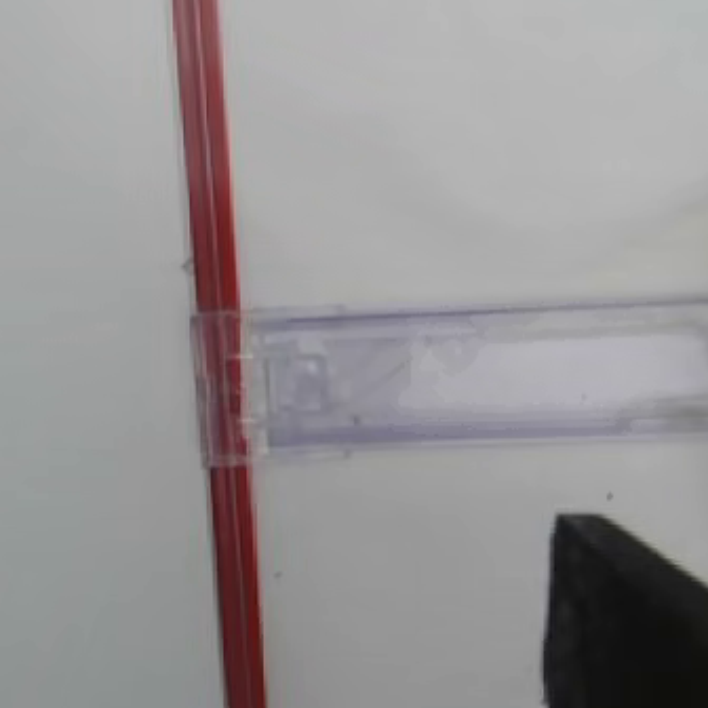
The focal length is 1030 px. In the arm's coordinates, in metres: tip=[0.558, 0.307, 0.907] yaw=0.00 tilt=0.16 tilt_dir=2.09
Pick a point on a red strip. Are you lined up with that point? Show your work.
Red strip: at (245, 650)
Going straight down, the gripper lands at: (299, 338)
Offset right in the image ≈ -0.014 m
Offset up in the image ≈ -0.085 m
Image right, in the arm's axes = (cos(yaw), sin(yaw)) = (cos(0.00), sin(0.00)) = (1.000, 0.000)
Image up, in the arm's axes = (-sin(yaw), cos(yaw)) = (0.000, 1.000)
Move = offset right * image right + offset up * image up = -0.014 * (1.000, 0.000) + (-0.085) * (0.000, 1.000) = (-0.014, -0.085) m
New position = tip + move = (0.558, 0.307) + (-0.014, -0.085) = (0.544, 0.222) m
Distance to move = sqrt((-0.014)^2 + (-0.085)^2) = 0.086 m
Lined up (within 0.02 m)? 0.086 >= 0.02, so no
